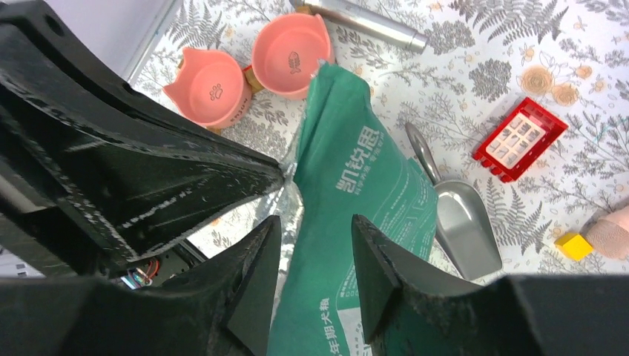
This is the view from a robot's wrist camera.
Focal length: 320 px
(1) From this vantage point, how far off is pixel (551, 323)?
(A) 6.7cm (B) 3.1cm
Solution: (B) 3.1cm
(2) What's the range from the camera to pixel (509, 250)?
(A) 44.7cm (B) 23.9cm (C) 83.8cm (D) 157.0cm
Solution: (A) 44.7cm
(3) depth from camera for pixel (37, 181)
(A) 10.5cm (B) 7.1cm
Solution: (A) 10.5cm
